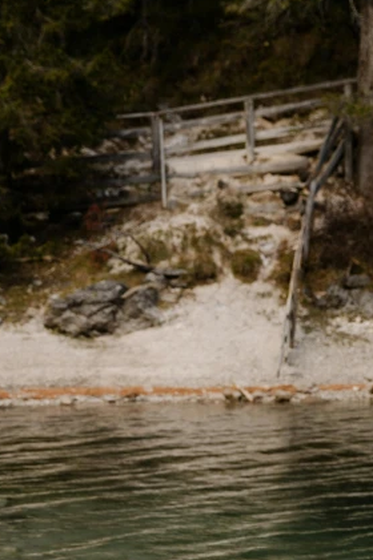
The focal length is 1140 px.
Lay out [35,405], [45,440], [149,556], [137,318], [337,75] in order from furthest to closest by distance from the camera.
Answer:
[337,75] → [137,318] → [35,405] → [45,440] → [149,556]

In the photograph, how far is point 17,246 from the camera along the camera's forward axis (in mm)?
31944

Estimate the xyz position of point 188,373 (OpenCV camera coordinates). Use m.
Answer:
(0.05, 2.21, 26.91)

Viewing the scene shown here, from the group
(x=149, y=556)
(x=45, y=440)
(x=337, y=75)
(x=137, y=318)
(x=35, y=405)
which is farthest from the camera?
(x=337, y=75)

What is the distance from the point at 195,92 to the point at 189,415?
1952 cm

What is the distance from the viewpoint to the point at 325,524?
13845mm

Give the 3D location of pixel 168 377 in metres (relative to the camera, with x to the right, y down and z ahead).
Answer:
(-0.42, 2.30, 26.76)

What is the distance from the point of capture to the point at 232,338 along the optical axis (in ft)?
93.0

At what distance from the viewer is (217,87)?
40216 mm

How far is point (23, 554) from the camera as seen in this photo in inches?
500

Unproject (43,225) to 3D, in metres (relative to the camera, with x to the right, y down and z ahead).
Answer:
(-4.46, -1.69, 35.66)

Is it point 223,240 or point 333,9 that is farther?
point 333,9

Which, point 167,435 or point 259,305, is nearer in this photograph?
point 167,435

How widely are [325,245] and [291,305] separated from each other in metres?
4.22

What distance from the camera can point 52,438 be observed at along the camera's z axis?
2077cm

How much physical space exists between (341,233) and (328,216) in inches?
29.7

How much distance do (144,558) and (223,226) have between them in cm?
2138

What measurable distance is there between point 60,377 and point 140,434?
6393 millimetres

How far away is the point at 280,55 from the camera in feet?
131

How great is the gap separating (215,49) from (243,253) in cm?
1234

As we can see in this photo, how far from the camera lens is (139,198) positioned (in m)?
35.9

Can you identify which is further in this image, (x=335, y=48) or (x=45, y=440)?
(x=335, y=48)

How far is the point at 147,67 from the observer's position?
41.8 m
